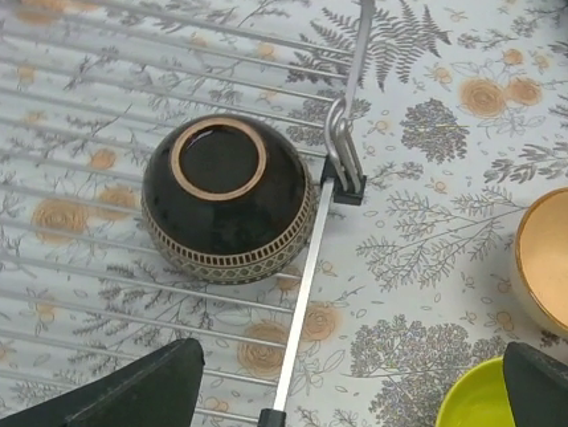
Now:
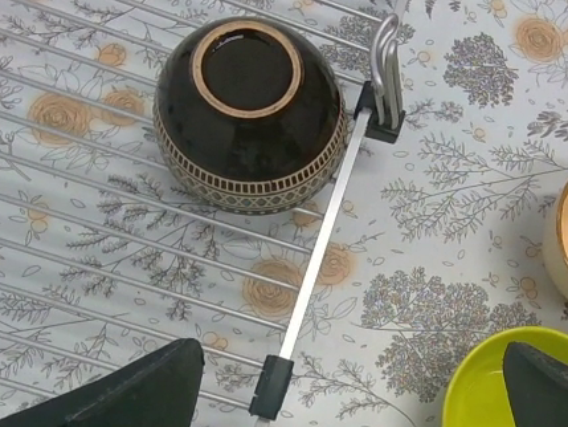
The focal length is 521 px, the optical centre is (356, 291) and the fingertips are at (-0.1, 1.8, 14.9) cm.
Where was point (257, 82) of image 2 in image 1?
[229, 168]
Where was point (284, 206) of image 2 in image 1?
[265, 273]
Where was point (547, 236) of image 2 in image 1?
[512, 271]
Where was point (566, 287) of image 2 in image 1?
[536, 316]
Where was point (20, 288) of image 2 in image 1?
[32, 376]
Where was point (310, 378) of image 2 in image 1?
out of view
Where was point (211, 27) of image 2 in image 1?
[185, 127]
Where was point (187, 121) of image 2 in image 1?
[171, 208]
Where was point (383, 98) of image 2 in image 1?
[343, 168]
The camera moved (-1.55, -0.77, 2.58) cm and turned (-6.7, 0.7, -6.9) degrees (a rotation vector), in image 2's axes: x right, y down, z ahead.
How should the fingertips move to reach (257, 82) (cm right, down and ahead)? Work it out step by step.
Same point in image 1: (229, 168)
Lens distortion: small
Corrected for the turn = (229, 168) rotated by (6.7, -0.7, 6.9) degrees = (237, 86)
Shift in x = 237 - 257 = -20 px
Pixels from centre = 237 - 356 = -119 px
Depth = (focal length * move right - pixels from centre * move ahead) / shift = (521 * (-1.55) - (-119) * 2.58) / (-20) = (-807.55 - (-307.02)) / (-20) = -500.53 / (-20) = 25.0 cm
Right of the camera = (x - centre x) * depth / focal length = (257 - 356) * 25.0 / 521 = -4.8 cm
Down from the camera = (y - centre y) * depth / focal length = (82 - 291) * 25.0 / 521 = -10.0 cm
From the fingertips = (right, down, depth) - fingertips = (-4.8, -10.0, 25.0) - (-0.1, 1.8, 14.9) = (-4.7, -11.8, 10.1) cm
Would closing now pinch that exact spot? no
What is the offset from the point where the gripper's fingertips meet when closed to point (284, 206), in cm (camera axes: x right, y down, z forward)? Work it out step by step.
Same point in image 1: (265, 273)
Lens distortion: small
Corrected for the turn = (265, 273) rotated by (6.7, -0.7, 6.9) degrees = (264, 200)
Shift in x = 264 - 284 = -20 px
Pixels from centre = 264 - 356 = -92 px
Depth = (focal length * move right - pixels from centre * move ahead) / shift = (521 * (-1.55) - (-92) * 2.58) / (-20) = (-807.55 - (-237.36)) / (-20) = -570.19 / (-20) = 28.5 cm
Right of the camera = (x - centre x) * depth / focal length = (284 - 356) * 28.5 / 521 = -3.9 cm
Down from the camera = (y - centre y) * depth / focal length = (206 - 291) * 28.5 / 521 = -4.6 cm
From the fingertips = (right, down, depth) - fingertips = (-3.9, -4.6, 28.5) - (-0.1, 1.8, 14.9) = (-3.8, -6.4, 13.6) cm
Would closing now pinch that exact spot? no
